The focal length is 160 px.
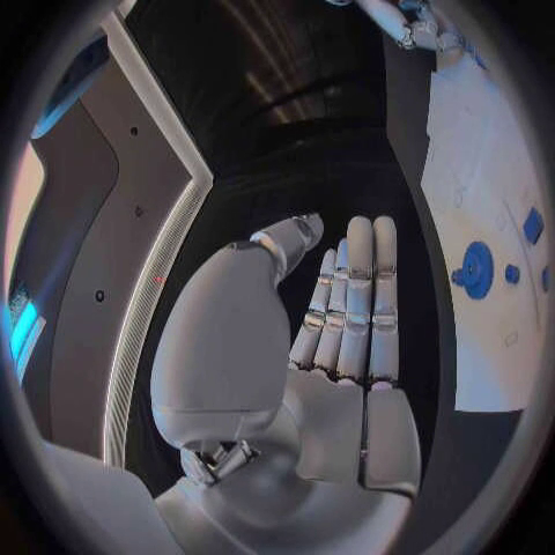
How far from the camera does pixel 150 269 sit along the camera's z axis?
1122mm

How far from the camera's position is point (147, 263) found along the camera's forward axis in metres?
1.119

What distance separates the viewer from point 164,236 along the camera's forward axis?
125.0 cm

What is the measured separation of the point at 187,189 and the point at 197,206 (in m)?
0.224

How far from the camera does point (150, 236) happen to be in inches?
46.31

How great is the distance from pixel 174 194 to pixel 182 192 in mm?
107

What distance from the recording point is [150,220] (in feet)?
3.856

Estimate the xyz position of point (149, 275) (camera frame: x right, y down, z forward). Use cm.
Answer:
(-114.1, -1.3, 110.7)

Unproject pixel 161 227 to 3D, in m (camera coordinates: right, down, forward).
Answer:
(-1.167, -0.400, 1.268)

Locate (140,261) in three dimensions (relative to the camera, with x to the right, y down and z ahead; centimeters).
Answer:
(-124.7, -11.3, 108.3)

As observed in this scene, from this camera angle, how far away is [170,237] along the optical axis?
4.218 feet

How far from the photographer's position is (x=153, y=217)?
3.922ft

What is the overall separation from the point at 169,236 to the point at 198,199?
50.0cm

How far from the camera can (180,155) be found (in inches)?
56.03

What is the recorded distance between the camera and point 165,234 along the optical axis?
1.259 m

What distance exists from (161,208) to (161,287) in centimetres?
65.3

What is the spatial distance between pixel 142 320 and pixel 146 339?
13.1 cm
